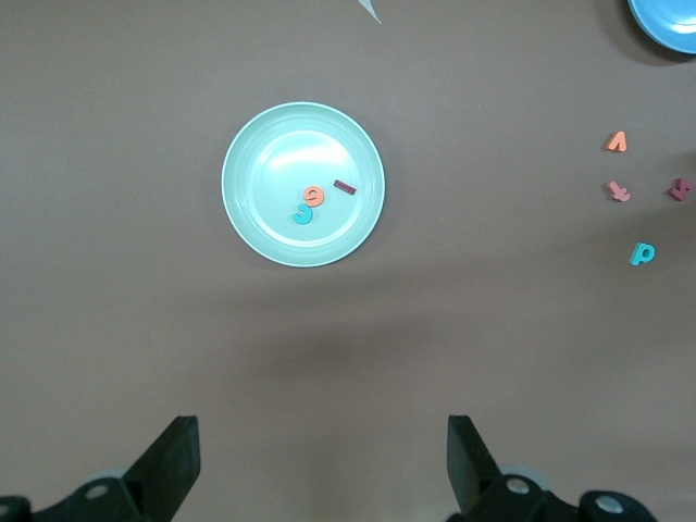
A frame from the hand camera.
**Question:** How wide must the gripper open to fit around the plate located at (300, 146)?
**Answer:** Approximately 0.197 metres.

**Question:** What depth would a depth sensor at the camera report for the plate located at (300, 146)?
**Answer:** Approximately 0.519 metres.

